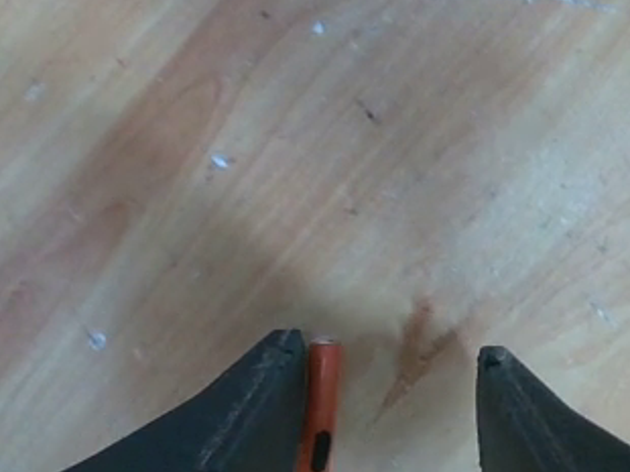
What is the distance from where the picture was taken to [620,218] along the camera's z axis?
155mm

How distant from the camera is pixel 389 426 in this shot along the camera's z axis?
0.516ft

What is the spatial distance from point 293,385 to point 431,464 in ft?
0.130

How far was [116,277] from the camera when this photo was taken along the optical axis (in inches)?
5.75

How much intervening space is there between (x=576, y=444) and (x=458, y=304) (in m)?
0.065

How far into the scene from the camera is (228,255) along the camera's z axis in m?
0.148

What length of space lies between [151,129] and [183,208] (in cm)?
1.5

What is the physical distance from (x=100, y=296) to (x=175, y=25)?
0.163 ft

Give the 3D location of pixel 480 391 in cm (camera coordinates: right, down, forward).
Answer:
(2.8, 2.7, 13.3)

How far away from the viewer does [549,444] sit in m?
0.090

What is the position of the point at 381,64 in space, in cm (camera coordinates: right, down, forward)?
(1.2, -3.1, 14.5)

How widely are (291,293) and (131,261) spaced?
30mm

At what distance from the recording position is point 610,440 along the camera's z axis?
0.092m

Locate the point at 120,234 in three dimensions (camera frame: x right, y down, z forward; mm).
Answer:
(-34, 0, 145)

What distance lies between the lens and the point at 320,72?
14.4cm

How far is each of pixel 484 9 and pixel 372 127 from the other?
3.0 cm

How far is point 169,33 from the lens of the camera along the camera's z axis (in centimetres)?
14.0

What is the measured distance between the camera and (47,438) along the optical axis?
0.150m
